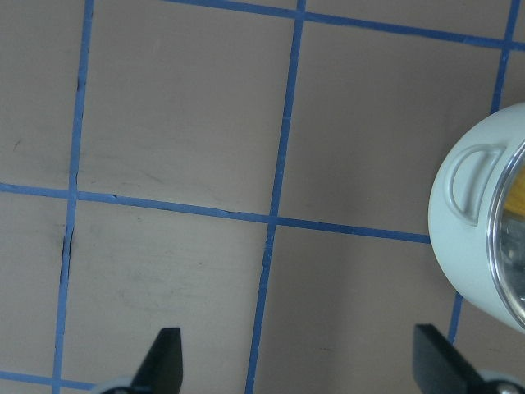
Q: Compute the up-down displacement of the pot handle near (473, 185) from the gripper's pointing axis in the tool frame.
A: 0.049 meters up.
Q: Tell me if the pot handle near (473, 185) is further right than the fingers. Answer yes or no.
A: Yes.
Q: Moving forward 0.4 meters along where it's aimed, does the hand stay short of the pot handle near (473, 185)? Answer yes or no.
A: No.
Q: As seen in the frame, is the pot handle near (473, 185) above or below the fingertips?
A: Above.
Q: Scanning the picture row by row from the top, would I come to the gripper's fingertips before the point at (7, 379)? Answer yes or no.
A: Yes.
